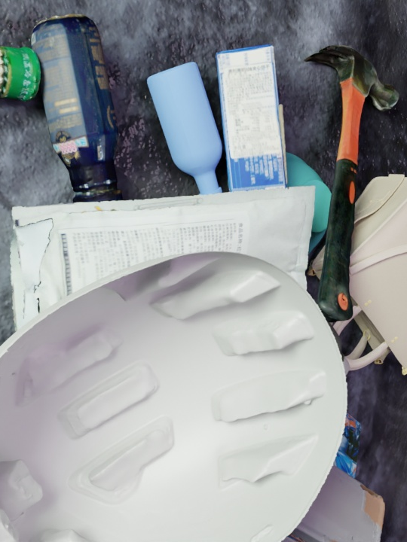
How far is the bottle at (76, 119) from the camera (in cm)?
56.6
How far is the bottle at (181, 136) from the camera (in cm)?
63.8
